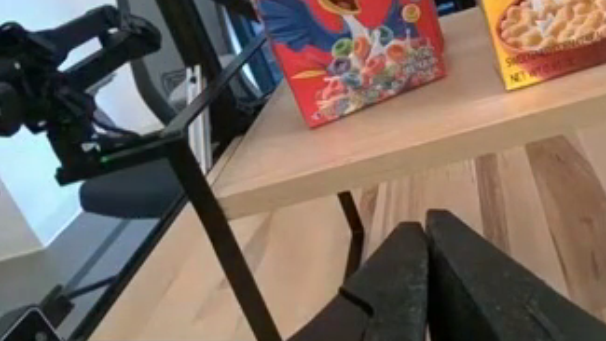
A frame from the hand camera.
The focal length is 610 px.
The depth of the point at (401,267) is 8 cm.
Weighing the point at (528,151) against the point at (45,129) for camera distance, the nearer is the point at (528,151).
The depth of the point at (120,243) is 301 cm.
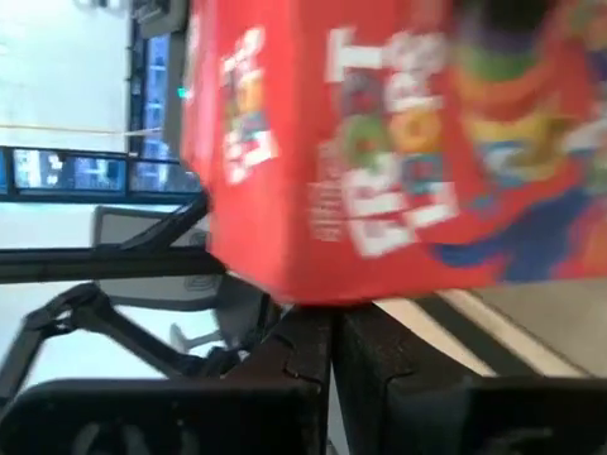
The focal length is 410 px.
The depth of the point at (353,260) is 8 cm.
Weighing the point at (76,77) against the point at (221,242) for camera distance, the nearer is the point at (221,242).
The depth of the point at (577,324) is 14 cm.
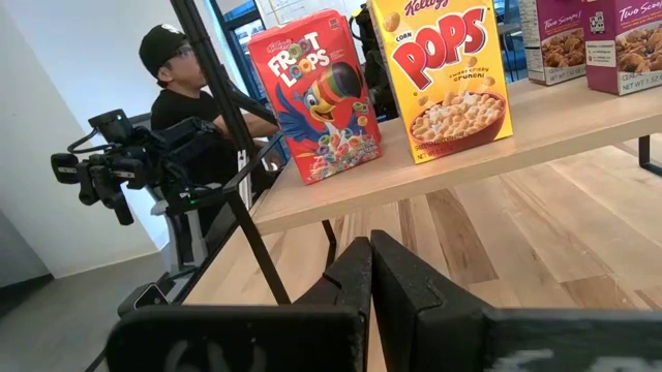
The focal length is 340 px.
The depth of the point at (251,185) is 82 cm.
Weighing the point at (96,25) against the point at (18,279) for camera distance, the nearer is the point at (96,25).
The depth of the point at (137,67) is 272 cm.
